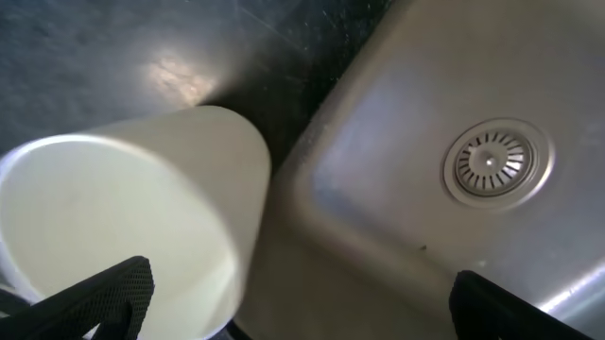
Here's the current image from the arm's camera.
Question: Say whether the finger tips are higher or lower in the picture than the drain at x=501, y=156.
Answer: lower

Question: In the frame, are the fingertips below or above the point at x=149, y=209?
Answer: below

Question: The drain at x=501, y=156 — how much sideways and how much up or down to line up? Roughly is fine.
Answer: 4 inches to the right and 0 inches up

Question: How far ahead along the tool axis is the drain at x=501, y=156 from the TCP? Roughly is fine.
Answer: 3 inches

